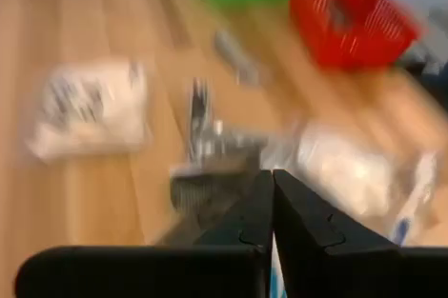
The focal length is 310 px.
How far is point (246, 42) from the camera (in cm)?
36.4
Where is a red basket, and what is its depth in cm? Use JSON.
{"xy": [365, 45], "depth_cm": 32.3}
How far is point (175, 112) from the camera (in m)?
0.280
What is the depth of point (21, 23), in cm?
32.5
